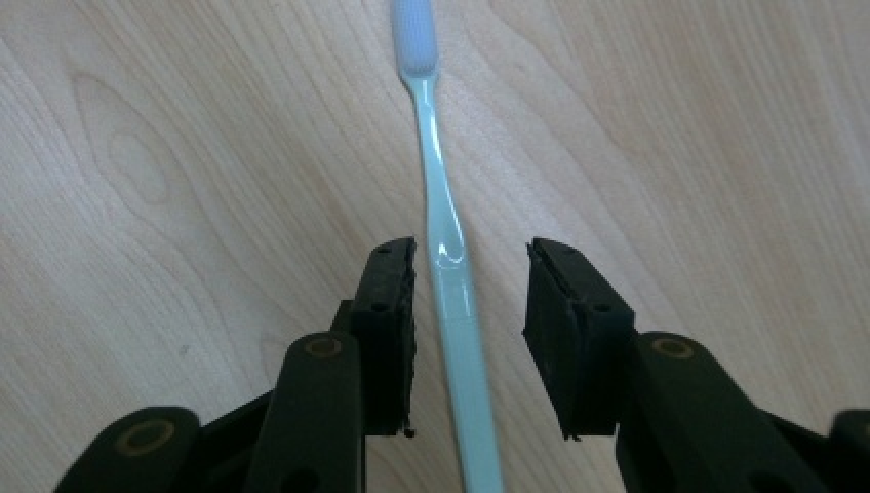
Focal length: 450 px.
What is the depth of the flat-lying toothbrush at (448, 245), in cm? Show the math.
Actual span ~ 1.2 cm
Edge pixels: (428, 249), (465, 243)
Span in pixels = sqrt((465 - 428)**2 + (249 - 243)**2) = 37 px
Depth = focal length * actual span / span in pixels = 450 * 1.2 / 37 = 14.6 cm
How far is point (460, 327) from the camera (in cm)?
14.7
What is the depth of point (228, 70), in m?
0.135
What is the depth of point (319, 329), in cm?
14.6
